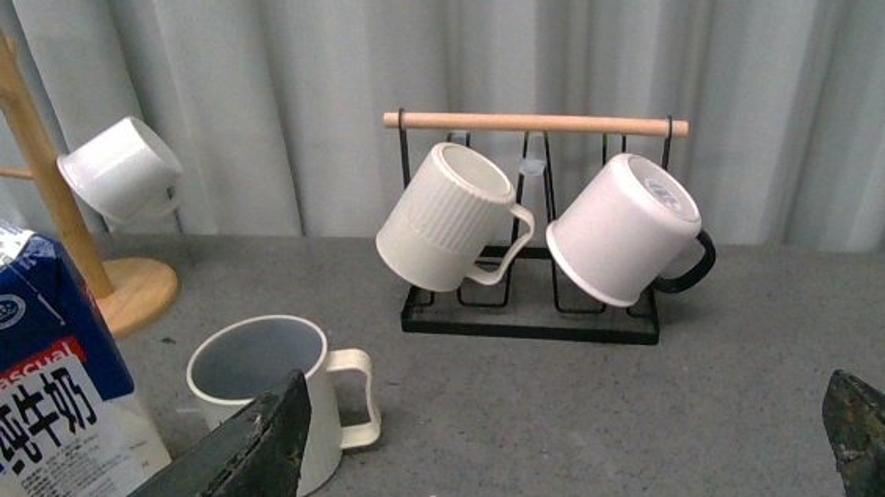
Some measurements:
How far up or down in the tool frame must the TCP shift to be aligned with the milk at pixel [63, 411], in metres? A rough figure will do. down by 0.16 metres
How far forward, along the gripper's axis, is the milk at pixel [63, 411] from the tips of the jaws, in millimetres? 150 millimetres
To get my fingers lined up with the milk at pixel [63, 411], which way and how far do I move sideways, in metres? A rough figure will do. left by 0.23 metres
